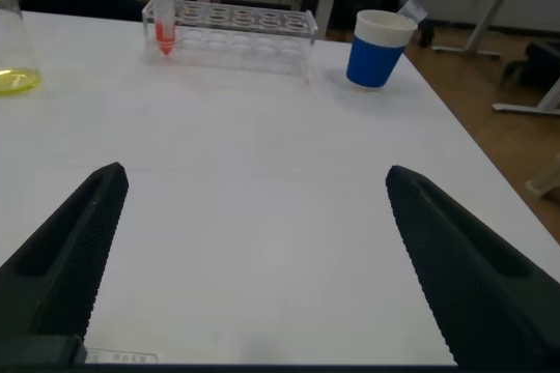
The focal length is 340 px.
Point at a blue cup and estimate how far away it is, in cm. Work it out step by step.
Location: (385, 29)
Endpoints: (353, 44), (401, 54)
Apparent size = sqrt((401 - 353)^2 + (54 - 44)^2) = 49 px
True size ≈ 6.4 cm
Depth = focal length * true size / apparent size = 340 * 6.4 / 49 = 44.4 cm
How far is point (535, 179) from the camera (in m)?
1.45
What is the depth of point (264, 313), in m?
0.23
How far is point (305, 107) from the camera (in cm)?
44.1
